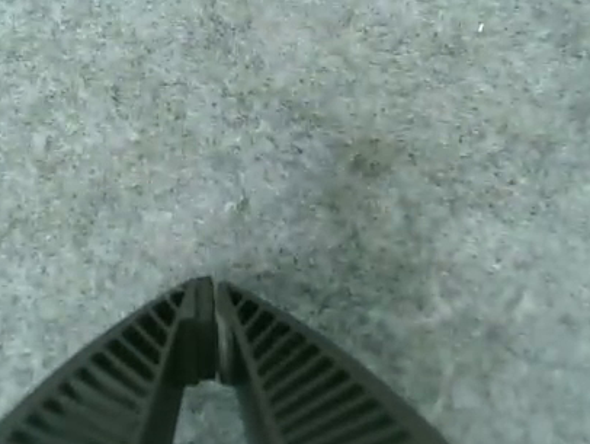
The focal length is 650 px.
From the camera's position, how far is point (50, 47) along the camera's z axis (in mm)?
187

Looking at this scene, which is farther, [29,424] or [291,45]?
[291,45]

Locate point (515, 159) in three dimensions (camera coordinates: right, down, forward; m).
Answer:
(0.062, -0.018, 0.190)

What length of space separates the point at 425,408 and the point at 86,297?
87 mm

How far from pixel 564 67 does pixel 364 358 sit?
0.361 ft

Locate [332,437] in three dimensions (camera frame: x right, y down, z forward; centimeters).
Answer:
(0.5, 2.9, 9.1)

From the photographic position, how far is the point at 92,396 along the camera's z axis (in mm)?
97

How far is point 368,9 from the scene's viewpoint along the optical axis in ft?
0.670

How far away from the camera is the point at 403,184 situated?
7.22 inches

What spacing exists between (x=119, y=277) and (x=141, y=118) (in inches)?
1.82

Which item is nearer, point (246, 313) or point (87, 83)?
point (246, 313)

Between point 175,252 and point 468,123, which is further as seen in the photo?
point 468,123

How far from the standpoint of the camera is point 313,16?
0.201 metres

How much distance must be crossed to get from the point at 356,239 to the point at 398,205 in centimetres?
1.6

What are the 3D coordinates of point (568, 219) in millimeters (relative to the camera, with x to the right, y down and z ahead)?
(74, -1, 185)

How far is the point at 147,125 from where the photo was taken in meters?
0.181

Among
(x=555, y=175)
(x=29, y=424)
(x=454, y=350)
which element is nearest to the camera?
(x=29, y=424)

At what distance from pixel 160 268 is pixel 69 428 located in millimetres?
79

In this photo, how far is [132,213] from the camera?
0.563 ft

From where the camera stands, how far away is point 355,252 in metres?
0.175

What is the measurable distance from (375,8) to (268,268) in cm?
9.2

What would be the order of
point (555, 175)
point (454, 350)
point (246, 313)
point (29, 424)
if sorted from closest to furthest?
1. point (29, 424)
2. point (246, 313)
3. point (454, 350)
4. point (555, 175)

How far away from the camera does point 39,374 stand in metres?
0.155
